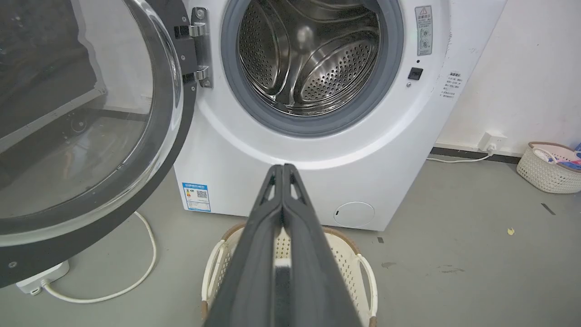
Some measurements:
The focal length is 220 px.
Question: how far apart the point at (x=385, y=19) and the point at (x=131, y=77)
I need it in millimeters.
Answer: It comes to 412 millimeters.

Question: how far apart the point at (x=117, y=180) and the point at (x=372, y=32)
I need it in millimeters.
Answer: It comes to 509 millimeters.

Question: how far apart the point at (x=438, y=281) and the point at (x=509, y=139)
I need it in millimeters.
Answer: It comes to 924 millimeters.

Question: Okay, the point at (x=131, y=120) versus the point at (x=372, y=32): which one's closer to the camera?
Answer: The point at (x=131, y=120) is closest.

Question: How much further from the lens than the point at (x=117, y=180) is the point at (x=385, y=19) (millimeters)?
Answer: 56 millimeters.

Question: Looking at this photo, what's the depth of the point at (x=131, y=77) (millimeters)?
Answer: Maybe 300 millimeters.

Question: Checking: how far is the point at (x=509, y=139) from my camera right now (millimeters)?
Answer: Close to 1043 millimeters.

